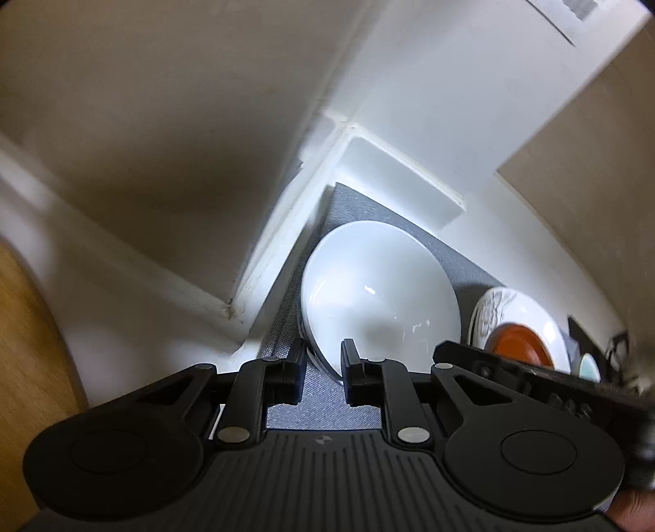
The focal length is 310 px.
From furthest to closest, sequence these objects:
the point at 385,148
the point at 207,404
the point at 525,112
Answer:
the point at 385,148, the point at 525,112, the point at 207,404

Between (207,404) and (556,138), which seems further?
(556,138)

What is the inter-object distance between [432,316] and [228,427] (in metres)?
0.15

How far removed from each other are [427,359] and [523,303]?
212 mm

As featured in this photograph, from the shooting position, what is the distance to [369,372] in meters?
0.11

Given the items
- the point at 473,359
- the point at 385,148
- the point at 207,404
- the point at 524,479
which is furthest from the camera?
the point at 385,148

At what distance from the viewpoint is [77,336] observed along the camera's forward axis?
0.480ft

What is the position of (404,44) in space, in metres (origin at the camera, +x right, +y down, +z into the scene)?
(0.066, -0.191, 0.195)

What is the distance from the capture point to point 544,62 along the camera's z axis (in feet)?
0.52

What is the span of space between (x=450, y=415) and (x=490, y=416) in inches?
0.53

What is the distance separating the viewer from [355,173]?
0.983ft

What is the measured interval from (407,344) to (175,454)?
158mm

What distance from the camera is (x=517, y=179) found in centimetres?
39.7

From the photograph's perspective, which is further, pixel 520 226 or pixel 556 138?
pixel 520 226

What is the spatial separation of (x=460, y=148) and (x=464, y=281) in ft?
0.47

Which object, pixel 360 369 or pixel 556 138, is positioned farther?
pixel 556 138

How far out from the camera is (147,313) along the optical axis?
0.17m

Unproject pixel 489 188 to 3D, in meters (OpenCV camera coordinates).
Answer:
(0.256, -0.134, 0.415)

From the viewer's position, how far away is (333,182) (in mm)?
286

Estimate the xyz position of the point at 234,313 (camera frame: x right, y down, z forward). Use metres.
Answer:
(-0.046, 0.020, 0.148)

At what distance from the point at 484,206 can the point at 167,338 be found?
1.542ft

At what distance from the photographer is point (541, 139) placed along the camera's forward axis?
12.93 inches

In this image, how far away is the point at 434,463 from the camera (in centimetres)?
4.9
